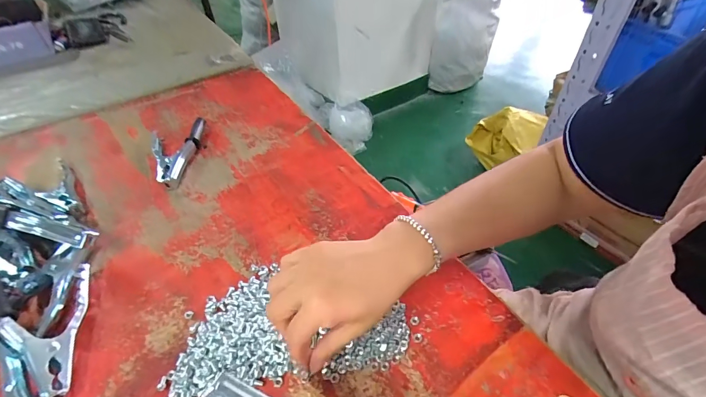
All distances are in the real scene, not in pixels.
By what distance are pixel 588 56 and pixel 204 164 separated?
3.488 feet

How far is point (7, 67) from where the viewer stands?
0.800 meters

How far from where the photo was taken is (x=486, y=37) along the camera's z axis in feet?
6.769

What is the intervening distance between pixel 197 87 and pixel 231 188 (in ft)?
1.140

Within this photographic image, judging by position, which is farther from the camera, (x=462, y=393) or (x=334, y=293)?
(x=462, y=393)

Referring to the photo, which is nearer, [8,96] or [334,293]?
[334,293]

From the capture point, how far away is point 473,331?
1.127ft

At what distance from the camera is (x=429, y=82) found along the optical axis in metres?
2.245

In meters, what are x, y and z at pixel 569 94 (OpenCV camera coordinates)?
(0.664, -0.318, 1.087)

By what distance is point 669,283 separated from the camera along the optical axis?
177 mm

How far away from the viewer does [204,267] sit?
403mm

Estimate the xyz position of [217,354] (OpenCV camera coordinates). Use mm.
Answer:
(-123, 141, 321)

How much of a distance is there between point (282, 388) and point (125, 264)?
0.790ft

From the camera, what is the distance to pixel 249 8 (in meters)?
2.551

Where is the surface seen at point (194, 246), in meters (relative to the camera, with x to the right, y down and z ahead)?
(-0.190, 0.057, 0.424)

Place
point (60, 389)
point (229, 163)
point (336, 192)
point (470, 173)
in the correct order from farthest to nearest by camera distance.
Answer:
1. point (470, 173)
2. point (229, 163)
3. point (336, 192)
4. point (60, 389)

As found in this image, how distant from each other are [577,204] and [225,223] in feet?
1.289

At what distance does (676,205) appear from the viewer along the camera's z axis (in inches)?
10.15

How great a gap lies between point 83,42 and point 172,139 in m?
0.551

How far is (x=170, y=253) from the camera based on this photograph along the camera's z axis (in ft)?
1.374

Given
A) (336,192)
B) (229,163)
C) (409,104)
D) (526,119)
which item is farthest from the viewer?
(409,104)

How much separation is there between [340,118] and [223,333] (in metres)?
1.610

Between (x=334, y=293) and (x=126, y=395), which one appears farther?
(x=126, y=395)
